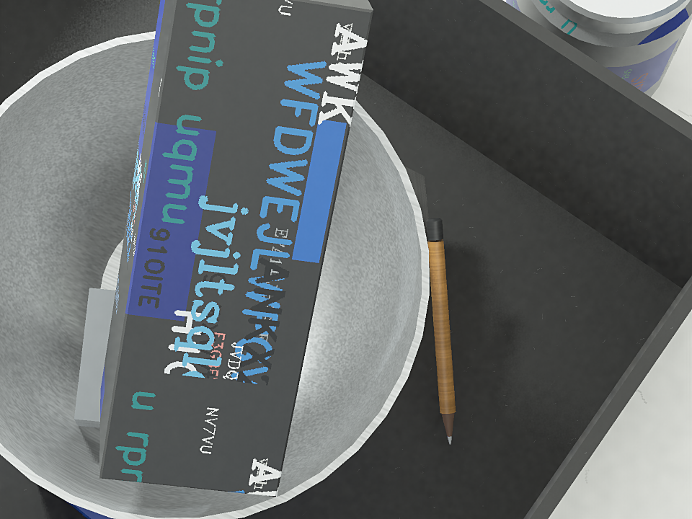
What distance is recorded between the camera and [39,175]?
2.469ft

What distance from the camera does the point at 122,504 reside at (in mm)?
703

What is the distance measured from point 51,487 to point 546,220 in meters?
0.302

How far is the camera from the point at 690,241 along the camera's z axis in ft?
2.641

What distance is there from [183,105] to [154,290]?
0.227 feet

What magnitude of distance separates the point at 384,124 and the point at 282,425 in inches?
10.46

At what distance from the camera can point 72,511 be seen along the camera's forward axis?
83.7 centimetres

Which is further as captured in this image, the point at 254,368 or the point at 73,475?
the point at 73,475

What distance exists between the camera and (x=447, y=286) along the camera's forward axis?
86.5 cm

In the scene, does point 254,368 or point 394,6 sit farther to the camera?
point 394,6

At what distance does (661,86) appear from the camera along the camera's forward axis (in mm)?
896

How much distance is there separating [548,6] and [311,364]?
190 millimetres

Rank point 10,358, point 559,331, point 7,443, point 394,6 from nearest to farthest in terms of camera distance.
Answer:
point 7,443 < point 10,358 < point 394,6 < point 559,331

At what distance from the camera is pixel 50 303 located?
766 mm

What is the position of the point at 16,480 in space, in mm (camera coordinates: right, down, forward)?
(-155, 104, 840)

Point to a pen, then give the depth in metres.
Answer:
(441, 323), 0.821 metres

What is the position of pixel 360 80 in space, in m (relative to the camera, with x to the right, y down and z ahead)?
(0.007, -0.090, 0.893)

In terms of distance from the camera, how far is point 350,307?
761 mm
